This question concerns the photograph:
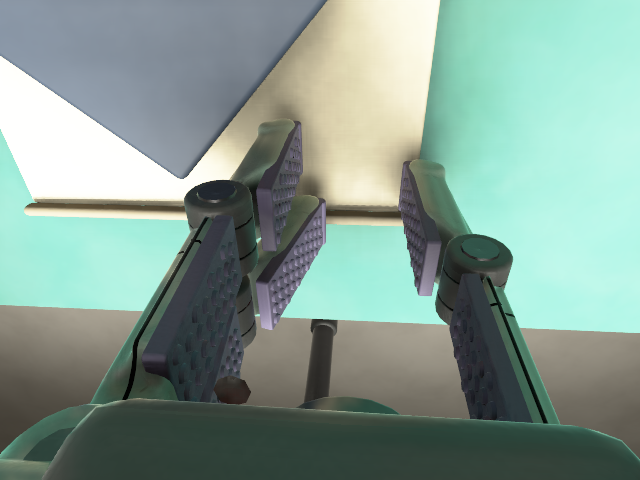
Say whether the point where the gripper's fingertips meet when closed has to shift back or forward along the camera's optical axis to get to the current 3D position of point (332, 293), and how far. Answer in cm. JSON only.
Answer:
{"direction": "forward", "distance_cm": 6.0}

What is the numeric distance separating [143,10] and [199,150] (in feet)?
0.113

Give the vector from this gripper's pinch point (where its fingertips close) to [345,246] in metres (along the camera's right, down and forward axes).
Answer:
(0.001, 0.012, 0.044)

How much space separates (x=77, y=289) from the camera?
20.2 centimetres

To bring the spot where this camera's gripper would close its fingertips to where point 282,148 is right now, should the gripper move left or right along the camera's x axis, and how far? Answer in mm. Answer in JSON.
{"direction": "left", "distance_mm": 20}

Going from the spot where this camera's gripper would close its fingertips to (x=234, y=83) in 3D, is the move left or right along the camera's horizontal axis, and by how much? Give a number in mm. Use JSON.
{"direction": "left", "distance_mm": 31}

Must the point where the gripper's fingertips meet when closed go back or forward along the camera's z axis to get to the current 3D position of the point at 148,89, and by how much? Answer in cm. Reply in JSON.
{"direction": "back", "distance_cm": 2.7}

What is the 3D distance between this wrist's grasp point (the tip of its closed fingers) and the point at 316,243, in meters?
0.019

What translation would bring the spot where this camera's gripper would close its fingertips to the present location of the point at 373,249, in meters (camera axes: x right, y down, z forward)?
(0.013, 0.014, 0.044)

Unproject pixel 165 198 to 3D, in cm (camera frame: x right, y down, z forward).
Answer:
(-6.0, -1.6, 16.2)

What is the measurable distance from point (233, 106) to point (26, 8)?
0.162ft

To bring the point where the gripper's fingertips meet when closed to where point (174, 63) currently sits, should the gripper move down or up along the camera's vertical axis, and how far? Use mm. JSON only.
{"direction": "up", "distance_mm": 32}

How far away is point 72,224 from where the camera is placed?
18.0 centimetres

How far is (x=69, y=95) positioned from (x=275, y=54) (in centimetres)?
5.5

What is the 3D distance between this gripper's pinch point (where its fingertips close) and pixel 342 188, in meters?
0.024

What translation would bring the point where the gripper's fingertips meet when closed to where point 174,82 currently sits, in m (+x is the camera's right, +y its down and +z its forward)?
(-0.045, -0.029, -0.029)

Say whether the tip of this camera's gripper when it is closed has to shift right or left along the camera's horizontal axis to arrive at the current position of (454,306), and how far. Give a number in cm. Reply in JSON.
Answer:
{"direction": "right", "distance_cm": 2.1}

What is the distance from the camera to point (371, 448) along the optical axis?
21 mm

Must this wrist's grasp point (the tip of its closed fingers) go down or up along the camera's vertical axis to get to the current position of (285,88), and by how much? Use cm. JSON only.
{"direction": "up", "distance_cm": 3.9}

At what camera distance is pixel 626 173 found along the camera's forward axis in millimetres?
149
